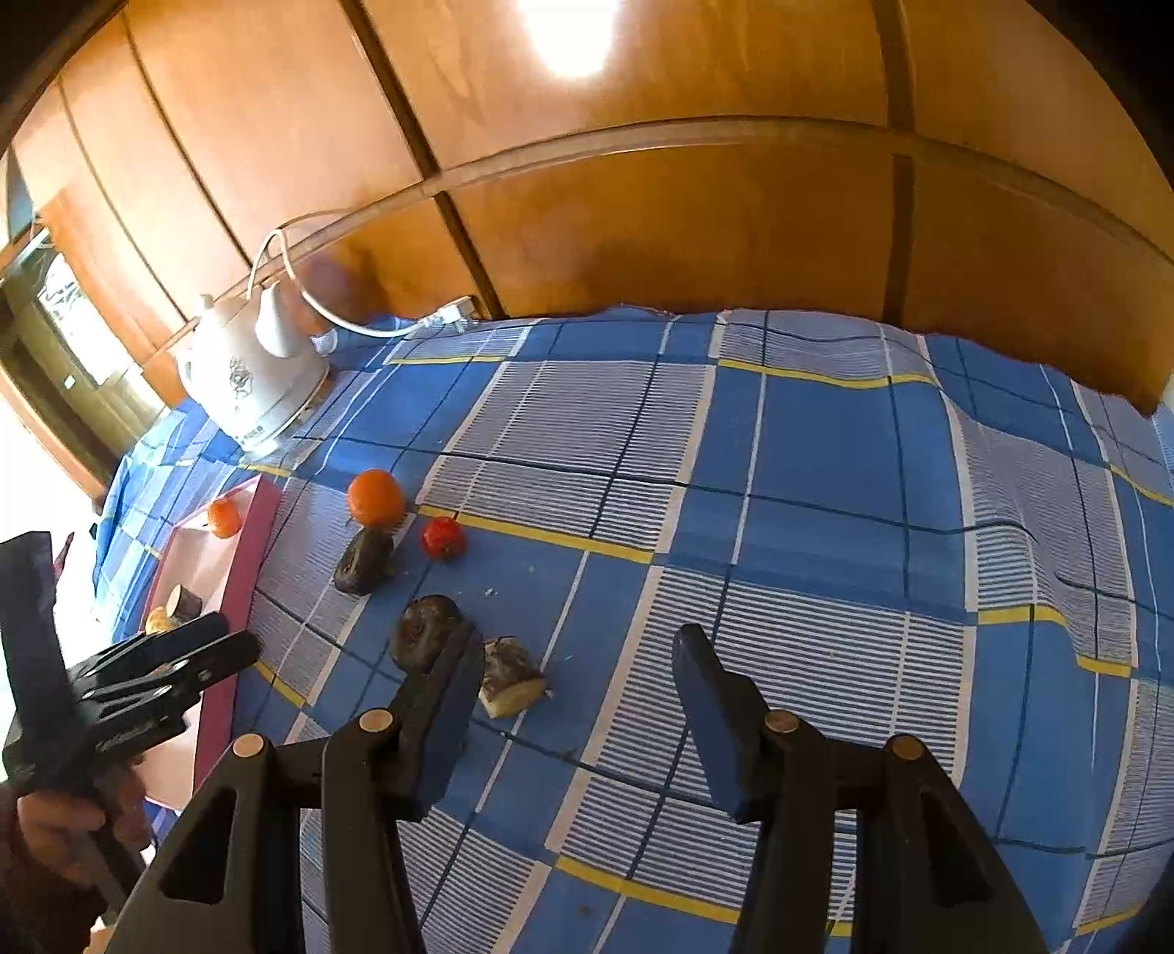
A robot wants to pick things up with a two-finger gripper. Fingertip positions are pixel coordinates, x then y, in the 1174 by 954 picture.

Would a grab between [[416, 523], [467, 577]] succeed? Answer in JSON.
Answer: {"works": true}

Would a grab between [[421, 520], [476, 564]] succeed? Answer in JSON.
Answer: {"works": true}

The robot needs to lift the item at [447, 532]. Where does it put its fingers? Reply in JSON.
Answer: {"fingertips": [[419, 569], [474, 517]]}

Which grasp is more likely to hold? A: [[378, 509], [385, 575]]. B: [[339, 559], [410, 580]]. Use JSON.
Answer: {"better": "B", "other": "too_narrow"}

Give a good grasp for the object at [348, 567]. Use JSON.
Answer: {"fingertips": [[354, 603], [404, 484]]}

